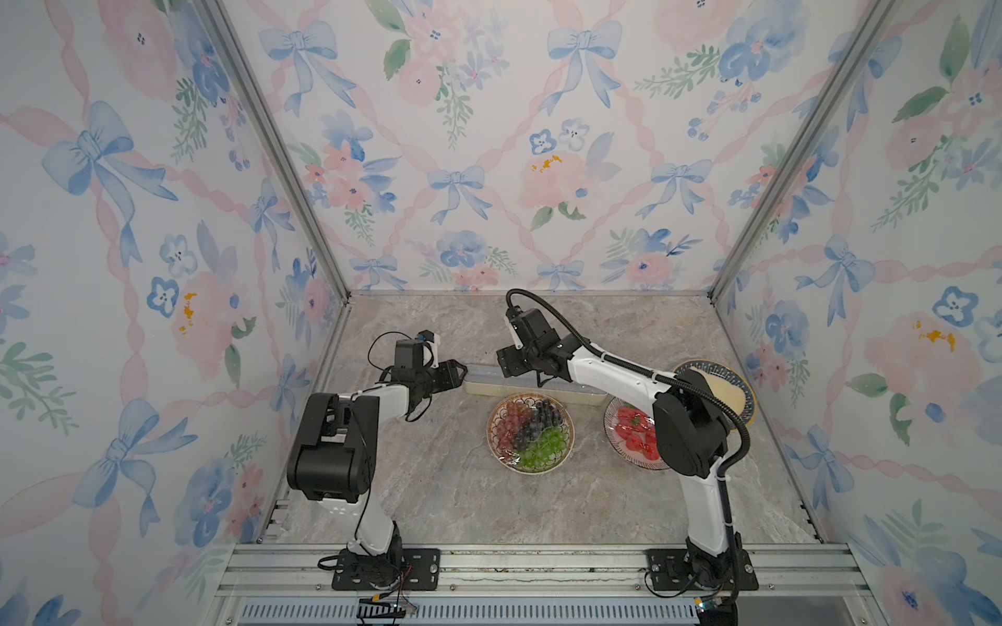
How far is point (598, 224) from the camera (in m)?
1.080
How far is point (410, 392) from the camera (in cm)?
72.6
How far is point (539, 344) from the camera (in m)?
0.744
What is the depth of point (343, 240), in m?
1.126
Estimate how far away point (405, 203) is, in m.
1.034
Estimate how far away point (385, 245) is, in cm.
113.9
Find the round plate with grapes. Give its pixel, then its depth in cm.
(532, 422), 89.6 cm
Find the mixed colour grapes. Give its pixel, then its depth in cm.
(521, 423), 92.6 cm
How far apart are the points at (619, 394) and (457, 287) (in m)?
0.765
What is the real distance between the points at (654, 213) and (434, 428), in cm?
80.7
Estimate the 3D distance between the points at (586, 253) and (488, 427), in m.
0.589
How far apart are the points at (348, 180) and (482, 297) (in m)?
0.488
